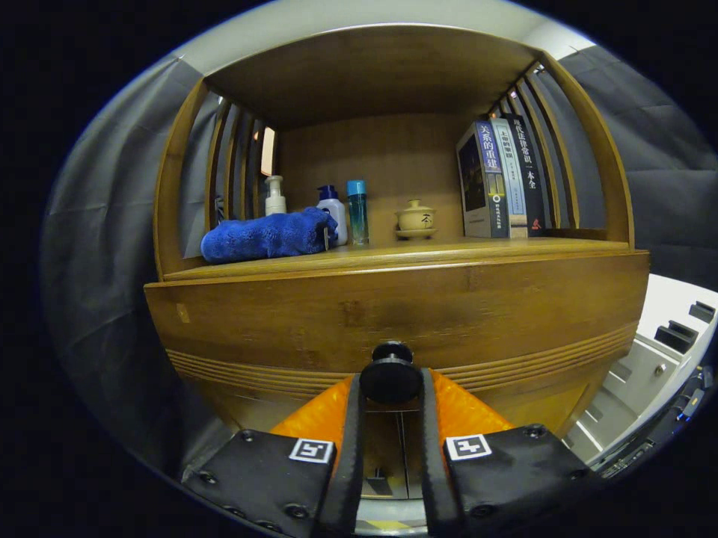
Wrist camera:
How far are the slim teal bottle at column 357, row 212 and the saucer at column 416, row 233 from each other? 0.127 meters.
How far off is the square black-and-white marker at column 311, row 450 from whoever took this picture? 0.061 meters.
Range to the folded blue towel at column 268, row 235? 0.282 meters.
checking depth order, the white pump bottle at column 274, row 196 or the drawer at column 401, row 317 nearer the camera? The drawer.
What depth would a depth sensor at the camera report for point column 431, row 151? 0.508 meters.
